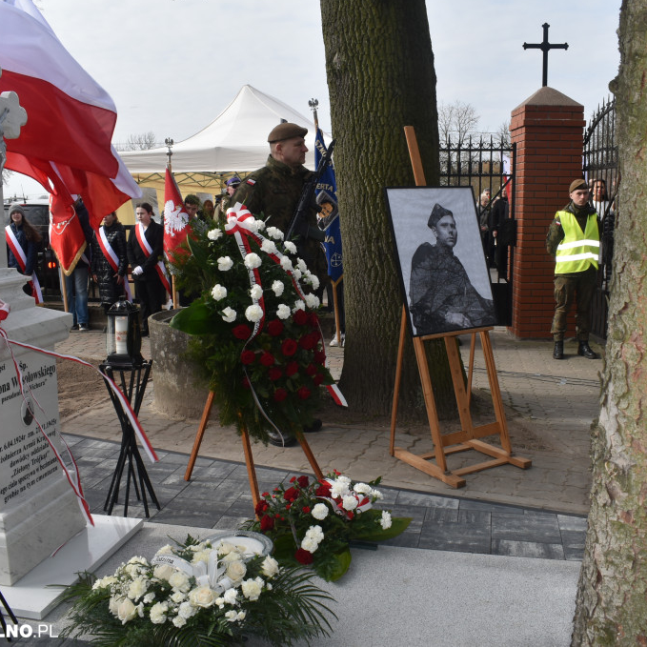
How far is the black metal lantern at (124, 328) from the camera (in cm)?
400.4
